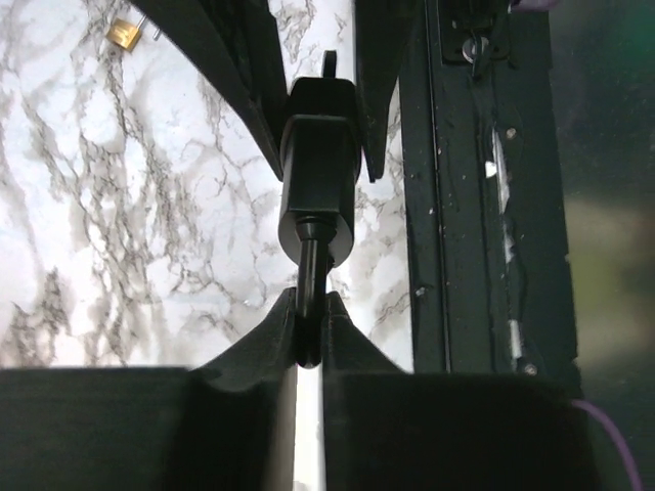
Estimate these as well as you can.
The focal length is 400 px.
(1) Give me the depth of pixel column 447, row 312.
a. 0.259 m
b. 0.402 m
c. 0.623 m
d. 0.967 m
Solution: b
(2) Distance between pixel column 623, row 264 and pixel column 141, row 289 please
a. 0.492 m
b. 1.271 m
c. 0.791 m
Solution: a
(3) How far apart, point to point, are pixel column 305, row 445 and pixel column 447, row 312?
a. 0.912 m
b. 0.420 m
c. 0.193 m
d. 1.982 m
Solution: c
